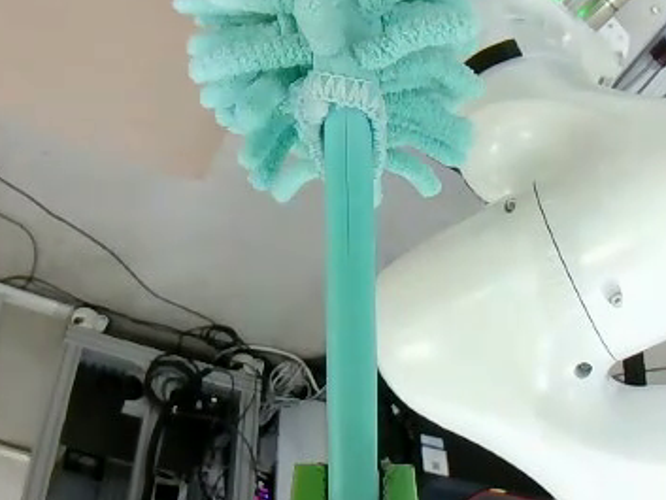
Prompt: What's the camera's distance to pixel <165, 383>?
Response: 1854 mm

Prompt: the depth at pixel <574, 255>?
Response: 318 mm

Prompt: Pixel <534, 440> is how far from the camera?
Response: 331 mm

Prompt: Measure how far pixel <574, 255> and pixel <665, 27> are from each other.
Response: 431 mm

